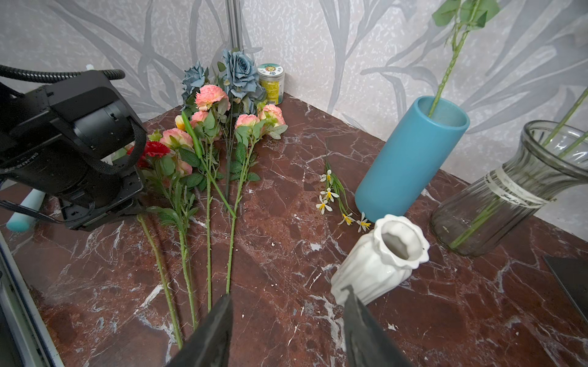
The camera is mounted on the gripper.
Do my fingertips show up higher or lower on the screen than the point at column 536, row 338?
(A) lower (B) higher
(B)
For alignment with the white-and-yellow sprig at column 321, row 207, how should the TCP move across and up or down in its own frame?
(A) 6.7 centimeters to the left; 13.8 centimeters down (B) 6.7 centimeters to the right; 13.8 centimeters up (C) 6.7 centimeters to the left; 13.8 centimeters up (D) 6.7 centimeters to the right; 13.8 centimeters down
(D)
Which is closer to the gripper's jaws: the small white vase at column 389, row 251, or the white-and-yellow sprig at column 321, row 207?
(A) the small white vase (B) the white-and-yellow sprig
(A)
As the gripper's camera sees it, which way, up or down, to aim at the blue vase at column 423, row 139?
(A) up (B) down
(A)
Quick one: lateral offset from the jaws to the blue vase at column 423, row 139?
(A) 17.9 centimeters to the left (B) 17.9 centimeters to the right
(B)
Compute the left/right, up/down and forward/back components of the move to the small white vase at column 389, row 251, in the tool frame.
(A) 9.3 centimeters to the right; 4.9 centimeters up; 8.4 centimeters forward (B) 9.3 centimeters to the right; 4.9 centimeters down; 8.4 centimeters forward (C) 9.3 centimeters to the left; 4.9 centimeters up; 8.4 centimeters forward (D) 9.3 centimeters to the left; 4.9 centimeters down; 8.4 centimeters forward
(B)
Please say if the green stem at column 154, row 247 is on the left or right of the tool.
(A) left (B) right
(A)
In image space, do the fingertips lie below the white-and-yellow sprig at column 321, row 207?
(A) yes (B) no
(A)
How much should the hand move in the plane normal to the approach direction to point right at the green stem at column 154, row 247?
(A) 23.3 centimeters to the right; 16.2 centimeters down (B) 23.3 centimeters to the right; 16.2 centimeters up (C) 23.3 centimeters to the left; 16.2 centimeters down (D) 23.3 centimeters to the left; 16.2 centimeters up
(C)
